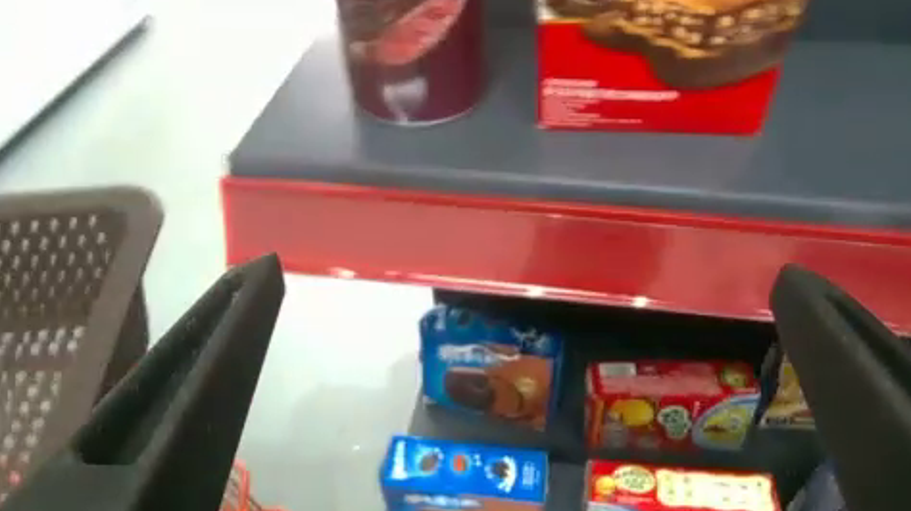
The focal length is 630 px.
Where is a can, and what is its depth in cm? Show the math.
Location: (406, 2)
Endpoints: (344, 44), (483, 44)
Span in the image = 483 - 344 = 139 px
Real span ≈ 5.8 cm
Depth = focal length × real span / span in the image = 630 × 5.8 / 139 = 26.3 cm
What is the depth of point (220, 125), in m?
2.015
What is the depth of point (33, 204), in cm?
34.6
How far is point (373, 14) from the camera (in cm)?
24.7
